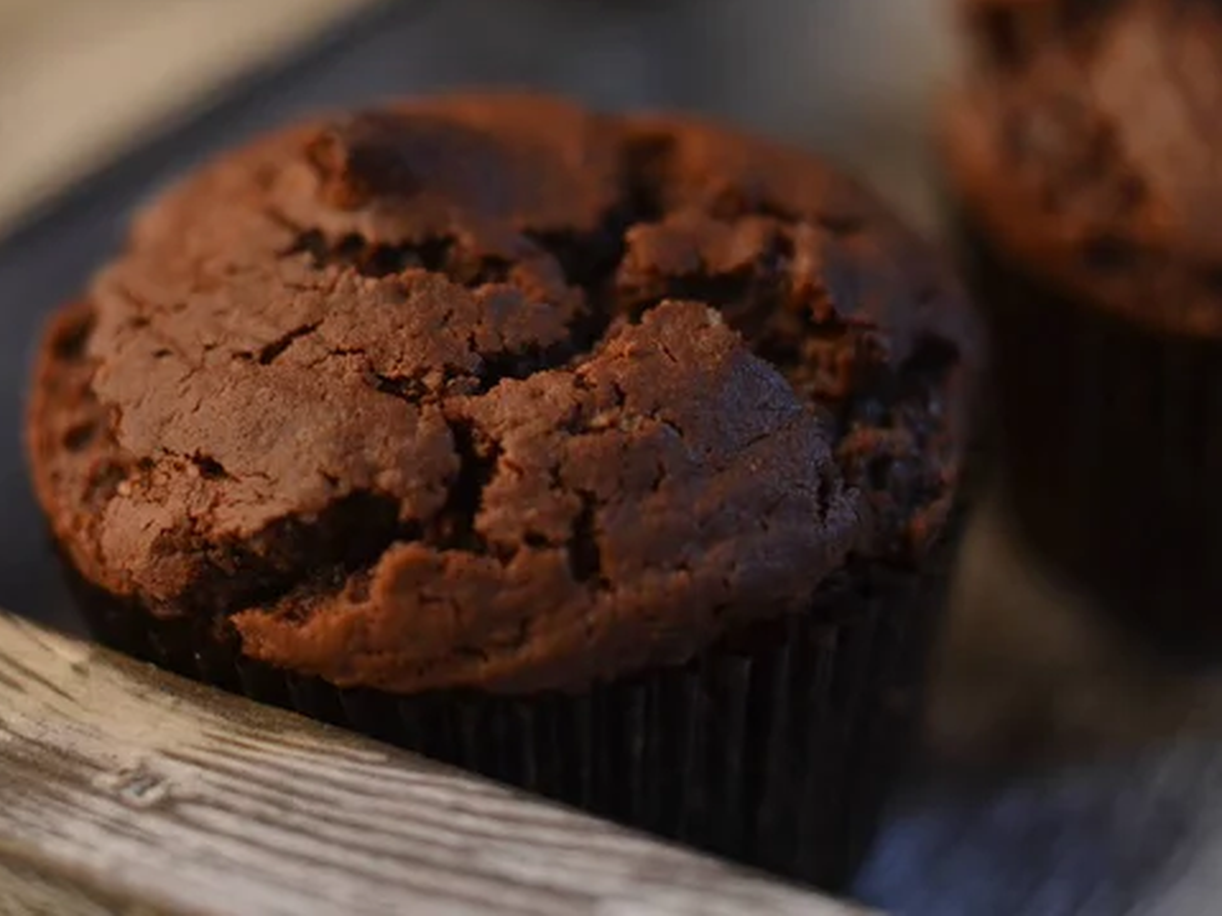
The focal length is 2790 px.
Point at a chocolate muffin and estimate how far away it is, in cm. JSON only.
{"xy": [534, 455], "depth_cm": 21.0}
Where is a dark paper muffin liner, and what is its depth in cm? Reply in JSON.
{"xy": [667, 728], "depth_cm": 21.9}
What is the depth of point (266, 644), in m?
0.213
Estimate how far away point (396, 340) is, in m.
0.218
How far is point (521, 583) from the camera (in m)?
0.206
